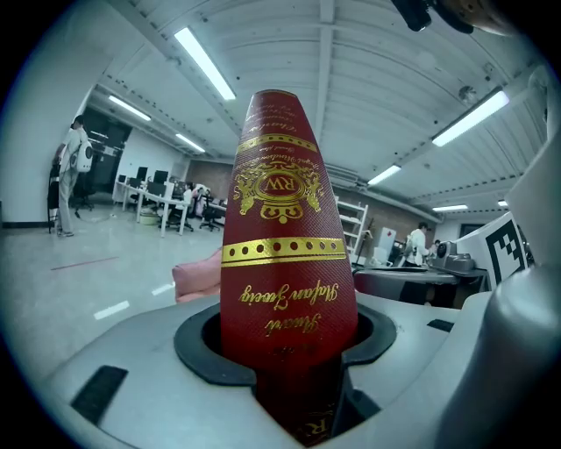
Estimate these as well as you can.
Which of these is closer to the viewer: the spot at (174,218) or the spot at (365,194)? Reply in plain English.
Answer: The spot at (174,218), I think.
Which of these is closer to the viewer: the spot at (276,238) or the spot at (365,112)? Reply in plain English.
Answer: The spot at (276,238), I think.
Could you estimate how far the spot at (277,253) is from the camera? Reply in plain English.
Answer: Approximately 6.5 cm.
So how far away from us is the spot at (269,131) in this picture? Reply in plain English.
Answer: I'd estimate 8.4 cm.
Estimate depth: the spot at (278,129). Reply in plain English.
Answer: Its depth is about 8.4 cm.
